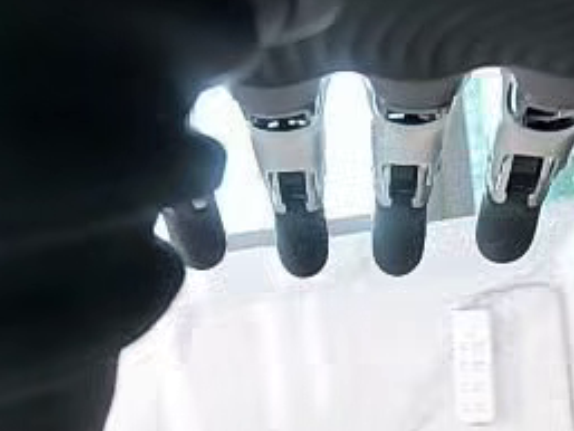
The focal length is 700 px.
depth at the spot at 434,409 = 79.4 centimetres.
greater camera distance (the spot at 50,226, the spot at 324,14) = The spot at 324,14.
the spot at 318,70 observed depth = 9.3 centimetres.
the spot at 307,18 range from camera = 7.4 centimetres.
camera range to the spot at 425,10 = 8.1 centimetres.
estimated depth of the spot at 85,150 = 5.4 centimetres.
